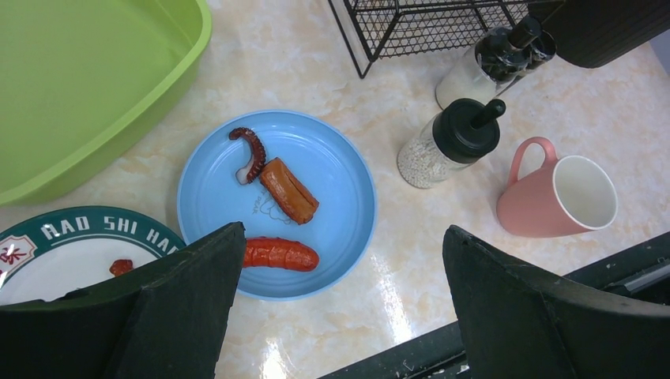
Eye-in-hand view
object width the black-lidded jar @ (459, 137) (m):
0.059
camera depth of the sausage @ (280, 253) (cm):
32.5
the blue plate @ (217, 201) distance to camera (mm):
347
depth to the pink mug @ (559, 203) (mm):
337
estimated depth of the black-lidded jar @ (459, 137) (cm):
31.9
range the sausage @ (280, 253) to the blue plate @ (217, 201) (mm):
86
